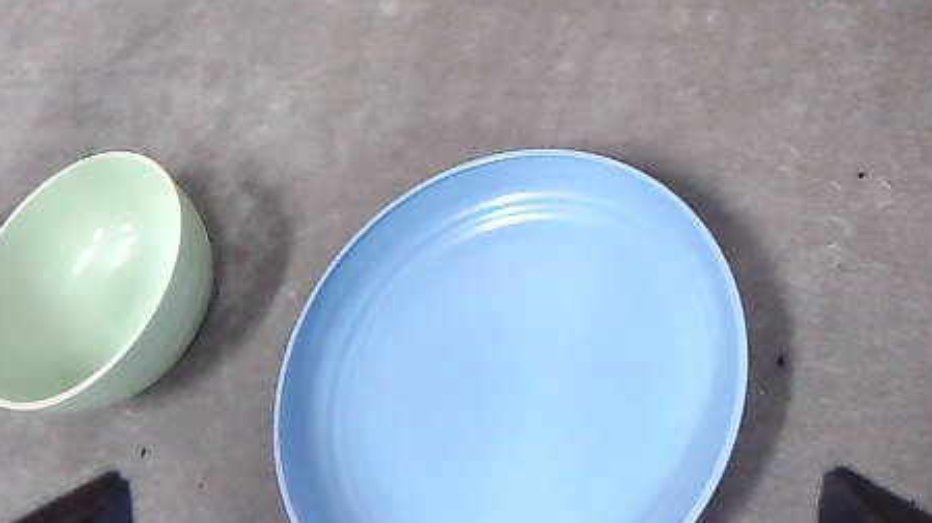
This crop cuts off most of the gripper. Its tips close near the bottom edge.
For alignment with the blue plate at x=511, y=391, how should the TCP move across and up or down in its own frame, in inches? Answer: right 0.6, then down 4.3
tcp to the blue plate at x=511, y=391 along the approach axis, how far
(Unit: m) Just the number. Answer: 0.232
